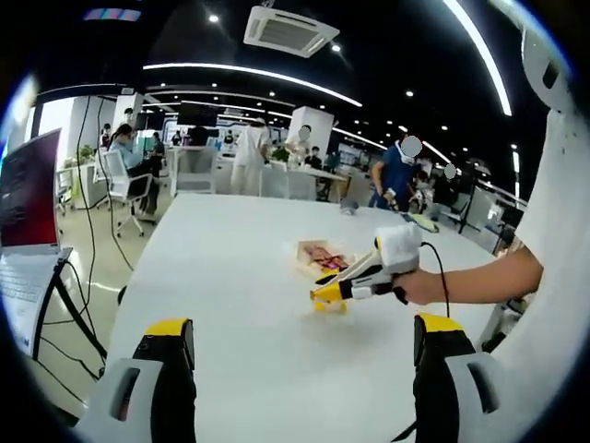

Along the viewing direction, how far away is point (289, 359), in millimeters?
271
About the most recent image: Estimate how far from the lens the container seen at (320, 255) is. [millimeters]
581
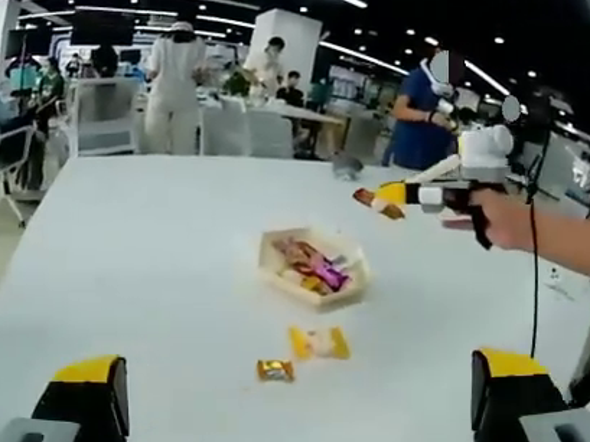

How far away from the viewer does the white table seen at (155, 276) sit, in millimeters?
441
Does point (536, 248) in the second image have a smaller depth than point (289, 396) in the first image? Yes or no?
no
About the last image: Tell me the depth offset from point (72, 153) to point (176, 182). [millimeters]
-698
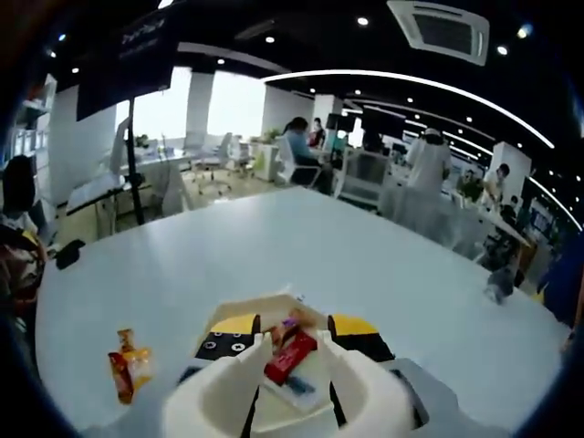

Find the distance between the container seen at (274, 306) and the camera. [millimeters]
290
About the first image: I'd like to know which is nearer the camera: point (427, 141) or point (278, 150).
point (278, 150)
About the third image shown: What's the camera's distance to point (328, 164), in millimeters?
2390
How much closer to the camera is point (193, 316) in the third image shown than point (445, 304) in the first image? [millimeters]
202
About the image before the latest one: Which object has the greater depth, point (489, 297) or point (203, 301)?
point (489, 297)
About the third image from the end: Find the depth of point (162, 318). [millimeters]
270
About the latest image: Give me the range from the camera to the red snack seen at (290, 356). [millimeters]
211
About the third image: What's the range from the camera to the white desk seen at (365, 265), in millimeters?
458
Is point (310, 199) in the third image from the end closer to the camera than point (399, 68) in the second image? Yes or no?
yes
